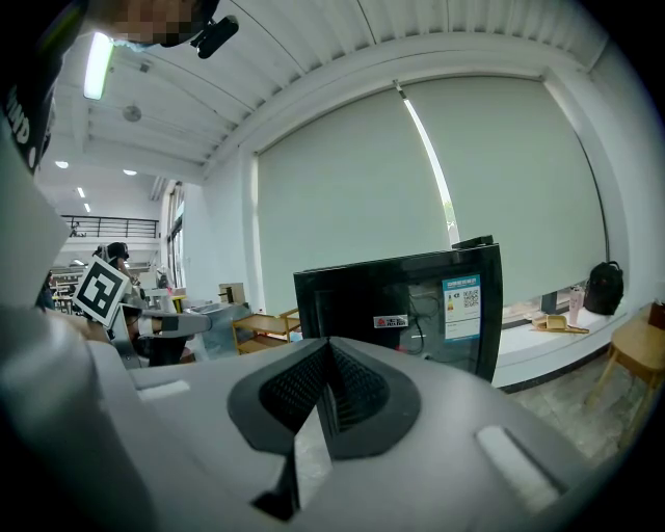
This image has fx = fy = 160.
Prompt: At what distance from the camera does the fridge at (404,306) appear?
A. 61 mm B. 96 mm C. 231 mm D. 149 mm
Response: C

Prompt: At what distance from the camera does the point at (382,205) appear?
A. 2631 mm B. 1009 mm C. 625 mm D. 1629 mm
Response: B

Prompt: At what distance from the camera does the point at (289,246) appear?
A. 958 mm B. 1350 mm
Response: B

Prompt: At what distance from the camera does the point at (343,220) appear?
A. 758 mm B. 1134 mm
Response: B

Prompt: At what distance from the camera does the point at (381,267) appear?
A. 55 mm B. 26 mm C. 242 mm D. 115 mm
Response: C

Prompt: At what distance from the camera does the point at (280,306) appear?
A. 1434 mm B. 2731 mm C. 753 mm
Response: A

